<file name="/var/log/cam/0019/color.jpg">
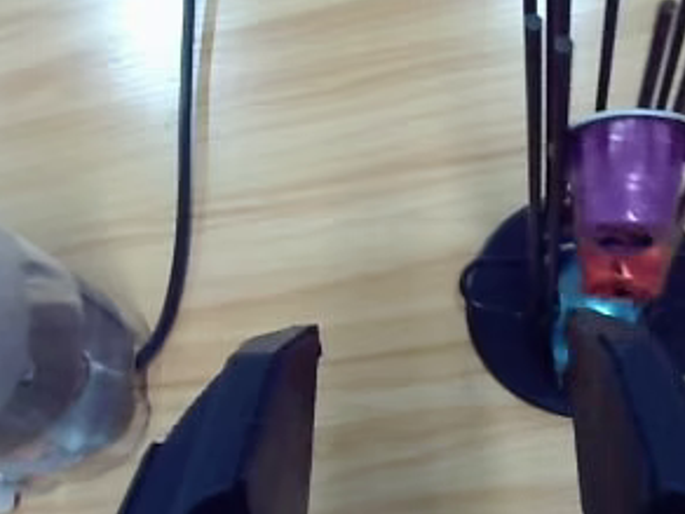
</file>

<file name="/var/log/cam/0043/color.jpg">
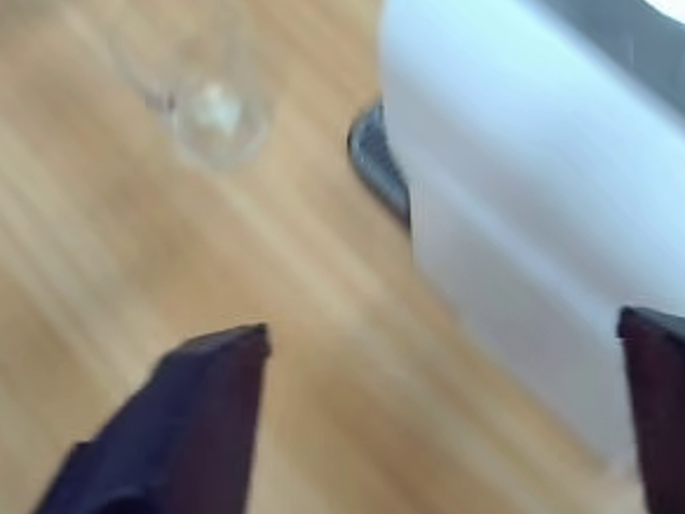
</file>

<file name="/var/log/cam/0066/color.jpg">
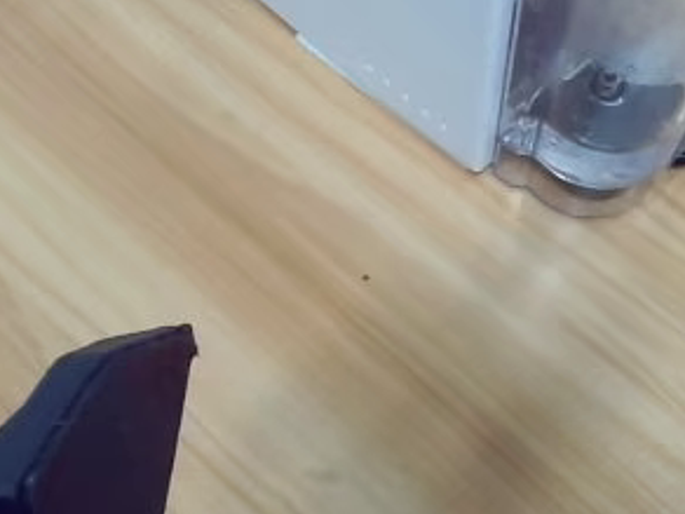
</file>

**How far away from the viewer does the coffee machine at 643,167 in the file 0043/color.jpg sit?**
Approx. 8 in

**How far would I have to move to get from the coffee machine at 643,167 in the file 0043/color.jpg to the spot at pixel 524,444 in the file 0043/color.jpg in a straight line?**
Approx. 8 in

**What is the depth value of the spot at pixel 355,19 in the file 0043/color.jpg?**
Approx. 20 in

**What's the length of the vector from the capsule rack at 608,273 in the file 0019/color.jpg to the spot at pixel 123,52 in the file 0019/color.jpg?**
Approx. 14 in

